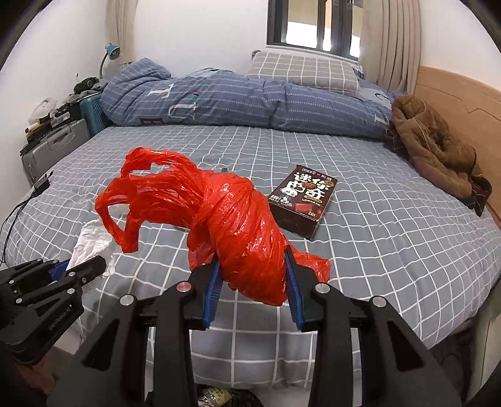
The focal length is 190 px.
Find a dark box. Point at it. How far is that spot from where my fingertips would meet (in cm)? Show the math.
Where the fingertips would meet: at (256, 257), depth ~ 12.9 cm
Dark box: at (302, 200), depth ~ 31.0 cm
Ahead = object depth - fingertip depth = 31.0 - 12.9 = 18.1 cm
Right of the fingertips ~ 7.7 cm
Down from the fingertips ~ -4.2 cm
Distance = sqrt(ahead**2 + right**2 + down**2) = sqrt(18.1**2 + 7.7**2 + (-4.2)**2) = 20.1 cm
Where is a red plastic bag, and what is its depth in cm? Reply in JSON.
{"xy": [232, 225], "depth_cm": 9.3}
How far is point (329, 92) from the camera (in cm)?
74.7
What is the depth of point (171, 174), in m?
0.10
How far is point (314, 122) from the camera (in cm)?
76.3
